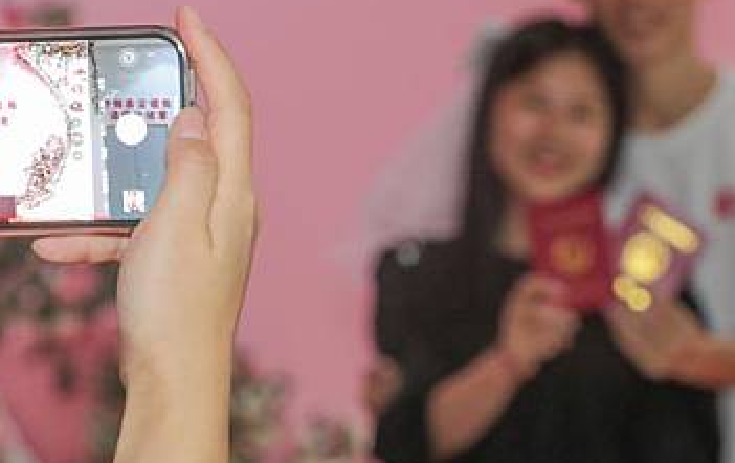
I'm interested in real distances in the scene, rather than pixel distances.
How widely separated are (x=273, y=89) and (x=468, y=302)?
44 centimetres

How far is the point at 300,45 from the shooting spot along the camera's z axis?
2764 millimetres

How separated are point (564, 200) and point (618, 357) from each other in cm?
25

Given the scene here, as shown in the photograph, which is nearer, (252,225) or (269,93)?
(252,225)

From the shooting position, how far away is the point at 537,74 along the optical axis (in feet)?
8.86

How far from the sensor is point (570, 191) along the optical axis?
8.85 ft

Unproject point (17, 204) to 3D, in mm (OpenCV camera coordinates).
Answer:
(-210, -16, 1084)

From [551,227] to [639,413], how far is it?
30 cm

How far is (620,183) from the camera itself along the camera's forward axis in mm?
2693

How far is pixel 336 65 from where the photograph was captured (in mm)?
2759

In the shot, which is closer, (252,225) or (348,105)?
(252,225)

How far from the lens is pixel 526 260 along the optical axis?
8.90ft

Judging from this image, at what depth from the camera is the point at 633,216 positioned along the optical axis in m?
2.69

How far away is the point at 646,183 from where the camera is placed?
2.69 m

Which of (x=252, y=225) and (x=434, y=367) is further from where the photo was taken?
(x=434, y=367)

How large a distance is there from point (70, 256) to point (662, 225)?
1730 mm

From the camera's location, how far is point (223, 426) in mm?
867

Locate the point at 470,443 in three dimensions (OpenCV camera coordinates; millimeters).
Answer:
(153, 316, 2713)

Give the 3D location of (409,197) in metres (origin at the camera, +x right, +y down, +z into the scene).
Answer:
(0.06, -0.05, 2.75)

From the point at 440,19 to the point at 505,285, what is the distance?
16.3 inches

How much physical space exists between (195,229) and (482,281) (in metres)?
1.85
